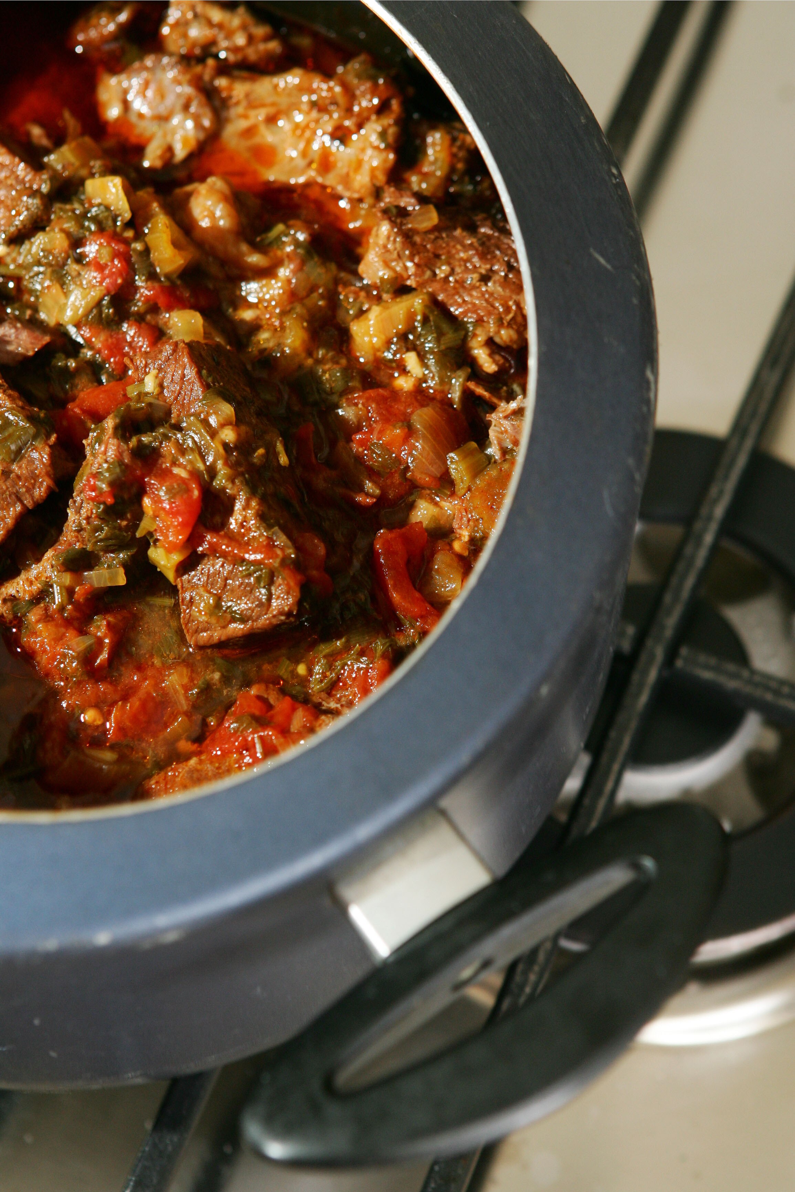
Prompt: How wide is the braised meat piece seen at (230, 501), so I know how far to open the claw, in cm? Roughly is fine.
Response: 3 cm wide.

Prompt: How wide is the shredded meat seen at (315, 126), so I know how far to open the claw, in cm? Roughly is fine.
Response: 3 cm wide.

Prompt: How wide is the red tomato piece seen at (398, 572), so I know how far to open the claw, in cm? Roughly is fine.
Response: 1 cm wide.

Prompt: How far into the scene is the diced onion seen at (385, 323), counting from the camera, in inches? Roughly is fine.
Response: It's about 15 in away.

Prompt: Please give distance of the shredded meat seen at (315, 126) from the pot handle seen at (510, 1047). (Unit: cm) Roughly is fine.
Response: roughly 24 cm

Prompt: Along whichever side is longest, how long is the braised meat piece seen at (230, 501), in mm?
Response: I'd guess 63 mm.

